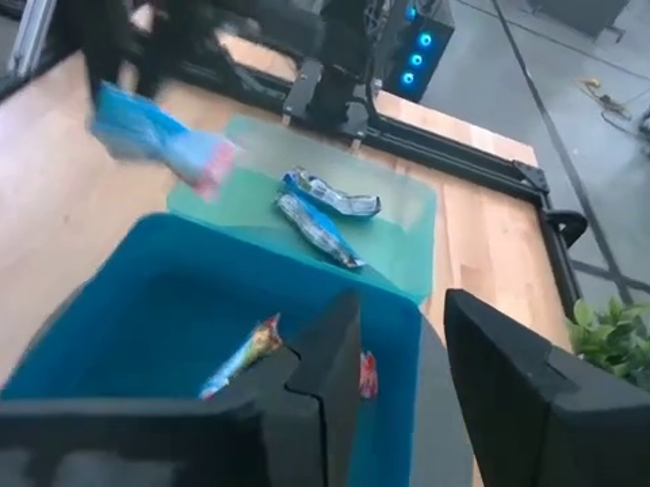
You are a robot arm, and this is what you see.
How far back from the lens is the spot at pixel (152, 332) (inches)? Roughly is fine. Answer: around 15 inches
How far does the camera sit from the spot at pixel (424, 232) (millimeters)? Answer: around 486 millimeters
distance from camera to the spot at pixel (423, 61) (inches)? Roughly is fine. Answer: around 100 inches
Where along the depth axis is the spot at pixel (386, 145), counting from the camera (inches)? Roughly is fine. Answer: around 26 inches
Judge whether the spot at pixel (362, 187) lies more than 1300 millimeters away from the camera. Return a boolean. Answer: false
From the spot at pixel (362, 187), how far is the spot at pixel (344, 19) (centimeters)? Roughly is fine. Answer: around 21 centimeters
